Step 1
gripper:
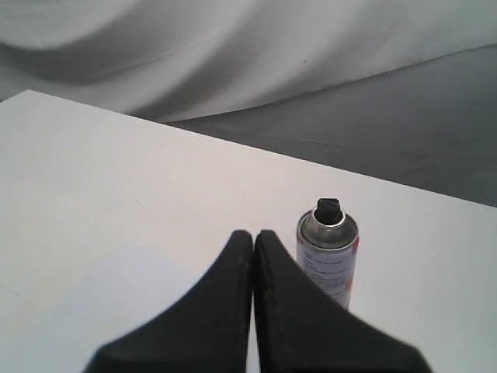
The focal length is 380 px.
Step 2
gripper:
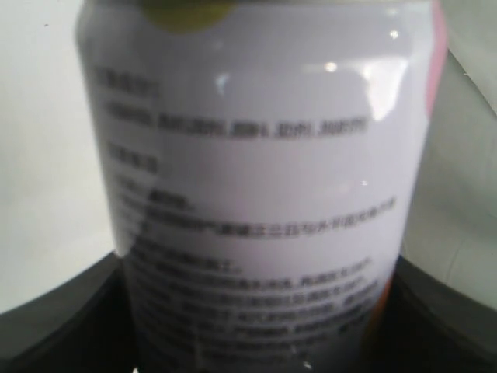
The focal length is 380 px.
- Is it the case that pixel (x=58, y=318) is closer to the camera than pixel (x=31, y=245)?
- yes
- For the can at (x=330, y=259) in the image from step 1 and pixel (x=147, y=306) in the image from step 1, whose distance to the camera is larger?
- pixel (x=147, y=306) in the image from step 1
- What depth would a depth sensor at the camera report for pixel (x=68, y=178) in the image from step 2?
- about 231 millimeters
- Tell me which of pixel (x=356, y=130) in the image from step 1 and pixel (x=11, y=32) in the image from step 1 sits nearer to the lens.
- pixel (x=356, y=130) in the image from step 1
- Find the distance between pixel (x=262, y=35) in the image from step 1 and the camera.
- about 939 millimeters
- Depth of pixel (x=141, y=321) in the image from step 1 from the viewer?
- about 472 millimeters
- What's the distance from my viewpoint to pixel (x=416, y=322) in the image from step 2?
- about 78 millimeters
